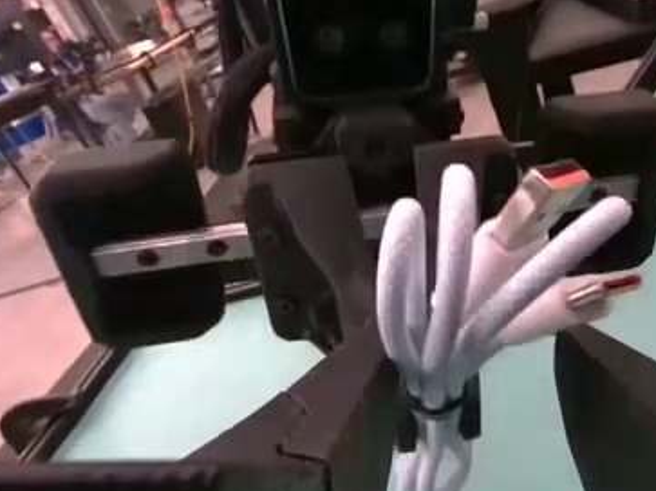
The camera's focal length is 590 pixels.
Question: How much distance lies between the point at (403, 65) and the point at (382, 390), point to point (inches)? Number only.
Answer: 4.8

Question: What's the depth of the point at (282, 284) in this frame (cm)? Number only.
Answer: 17.5

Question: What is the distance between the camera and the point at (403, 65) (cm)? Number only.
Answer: 17.8

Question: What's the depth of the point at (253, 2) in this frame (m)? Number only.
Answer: 0.223

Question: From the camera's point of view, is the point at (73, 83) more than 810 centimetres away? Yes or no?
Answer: no

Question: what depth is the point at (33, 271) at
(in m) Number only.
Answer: 3.720

